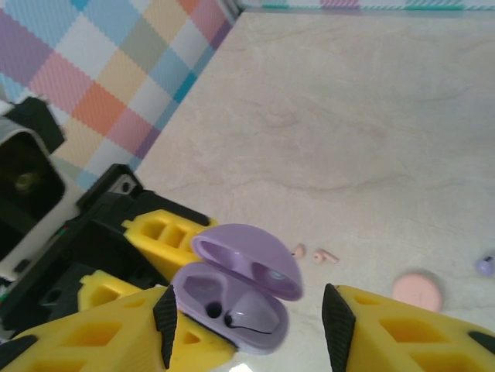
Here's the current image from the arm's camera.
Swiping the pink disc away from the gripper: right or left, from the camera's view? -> right
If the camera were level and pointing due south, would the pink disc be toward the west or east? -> west
